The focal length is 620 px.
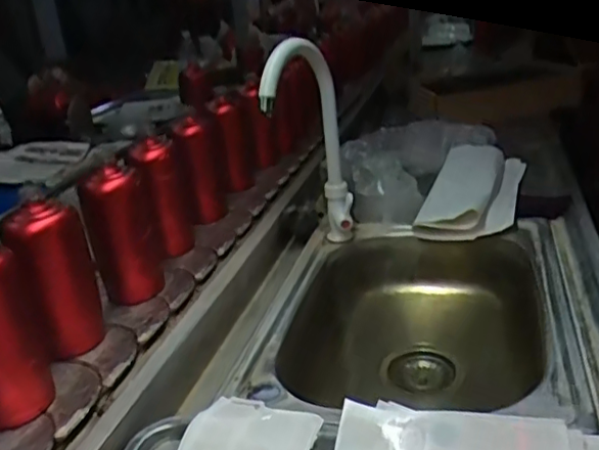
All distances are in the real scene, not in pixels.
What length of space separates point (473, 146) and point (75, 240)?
33.10 inches

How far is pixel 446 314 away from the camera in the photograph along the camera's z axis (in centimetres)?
87.6

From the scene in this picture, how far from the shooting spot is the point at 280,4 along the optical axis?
2.258m

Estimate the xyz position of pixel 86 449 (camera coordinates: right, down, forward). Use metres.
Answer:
(-0.181, 0.191, 0.526)

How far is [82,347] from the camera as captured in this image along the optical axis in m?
0.699

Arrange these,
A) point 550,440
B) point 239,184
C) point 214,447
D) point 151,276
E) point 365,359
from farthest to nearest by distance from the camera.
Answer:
point 239,184, point 365,359, point 151,276, point 214,447, point 550,440

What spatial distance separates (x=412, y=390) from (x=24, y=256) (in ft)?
1.564

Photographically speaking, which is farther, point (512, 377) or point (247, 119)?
point (247, 119)

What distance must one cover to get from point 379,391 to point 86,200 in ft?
1.424

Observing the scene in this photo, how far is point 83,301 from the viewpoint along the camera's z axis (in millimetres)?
700

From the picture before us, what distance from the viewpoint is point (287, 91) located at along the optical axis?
1.142 meters

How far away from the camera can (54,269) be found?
0.669 m

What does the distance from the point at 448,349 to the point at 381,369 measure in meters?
0.142

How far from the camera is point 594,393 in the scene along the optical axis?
58.1 centimetres

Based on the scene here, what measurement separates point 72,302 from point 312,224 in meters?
0.458

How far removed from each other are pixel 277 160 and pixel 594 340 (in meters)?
0.746

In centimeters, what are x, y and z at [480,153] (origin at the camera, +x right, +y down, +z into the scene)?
(37.3, -14.6, 127.1)

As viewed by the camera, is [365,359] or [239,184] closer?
[365,359]

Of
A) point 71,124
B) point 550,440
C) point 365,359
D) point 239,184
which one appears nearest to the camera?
point 550,440

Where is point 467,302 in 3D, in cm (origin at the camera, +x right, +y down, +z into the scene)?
(23.5, 10.8, 86.5)

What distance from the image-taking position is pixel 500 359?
859 mm

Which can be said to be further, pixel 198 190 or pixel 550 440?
pixel 198 190

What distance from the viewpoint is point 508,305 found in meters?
0.827
